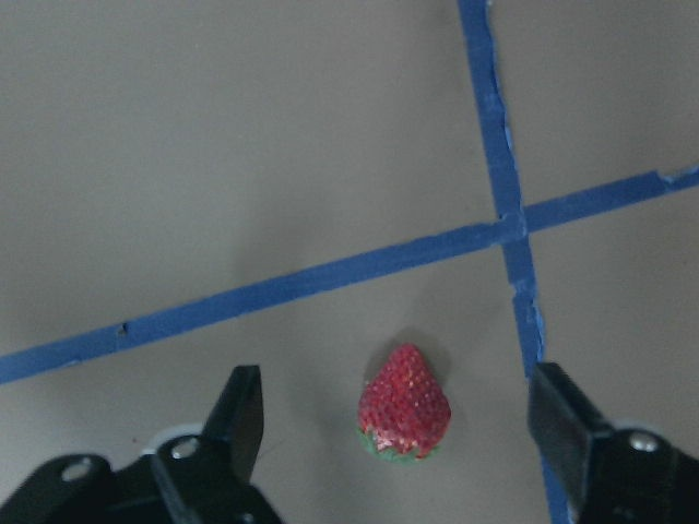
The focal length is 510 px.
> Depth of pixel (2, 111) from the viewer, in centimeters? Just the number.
15.3
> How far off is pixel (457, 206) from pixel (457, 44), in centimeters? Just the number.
5.2
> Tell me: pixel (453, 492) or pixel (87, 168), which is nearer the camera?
pixel (87, 168)
